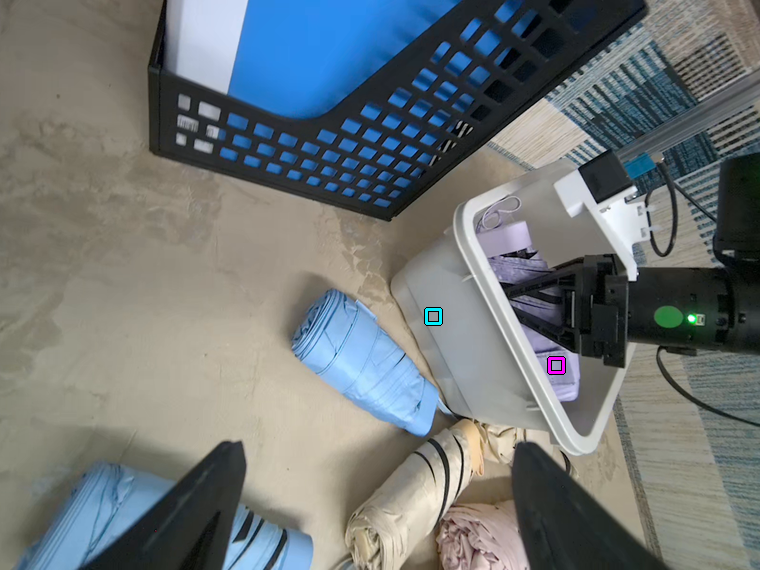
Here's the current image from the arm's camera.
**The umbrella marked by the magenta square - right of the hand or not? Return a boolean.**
True

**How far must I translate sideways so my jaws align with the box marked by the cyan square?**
5.4 centimeters to the right.

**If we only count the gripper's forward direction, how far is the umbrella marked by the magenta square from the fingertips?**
About 16.9 centimeters.

